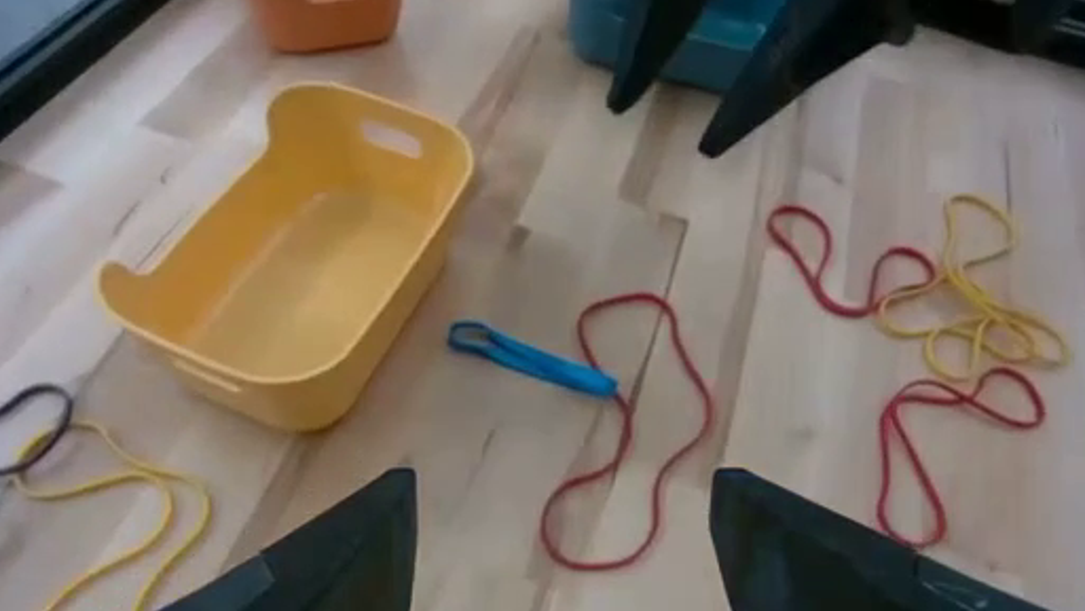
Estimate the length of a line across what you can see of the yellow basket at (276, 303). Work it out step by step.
True size ≈ 15.8 cm
Opposite edges: (184, 379), (440, 123)
Apparent size = √((440 − 184)² + (379 − 123)²) = 362 px
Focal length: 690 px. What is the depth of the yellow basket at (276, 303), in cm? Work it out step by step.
Distance from the camera = focal length × true size ÷ apparent size = 690 × 15.8 ÷ 362 = 30.1 cm
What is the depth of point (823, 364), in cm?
33.4
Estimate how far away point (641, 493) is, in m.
0.289
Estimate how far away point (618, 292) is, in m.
0.346
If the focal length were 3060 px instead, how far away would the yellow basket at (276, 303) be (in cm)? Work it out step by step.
Distance from the camera = focal length × true size ÷ apparent size = 3060 × 15.8 ÷ 362 = 133.6 cm
